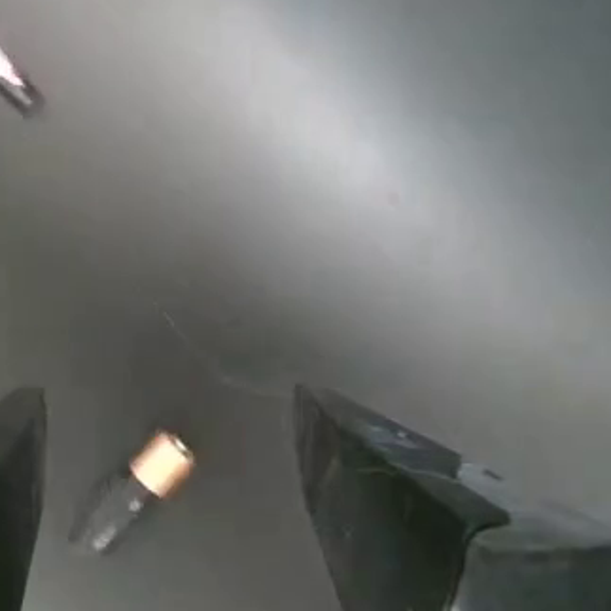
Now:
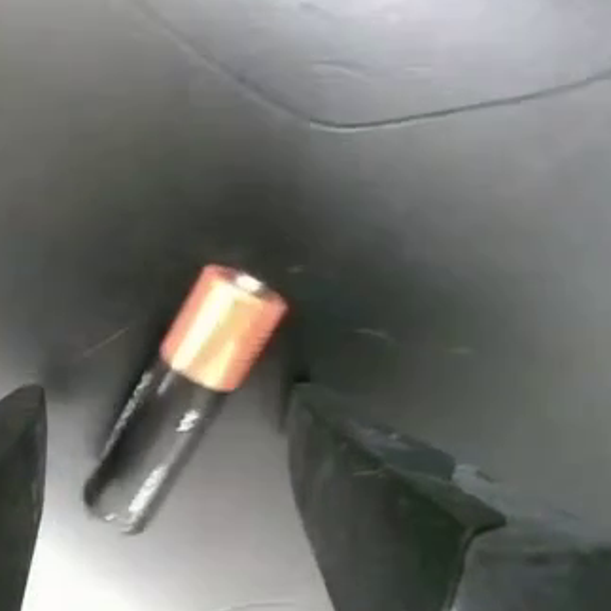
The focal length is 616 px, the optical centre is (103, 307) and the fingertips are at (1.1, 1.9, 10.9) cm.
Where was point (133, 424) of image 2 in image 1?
[105, 499]
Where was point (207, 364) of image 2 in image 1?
[152, 480]
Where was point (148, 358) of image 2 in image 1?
[123, 458]
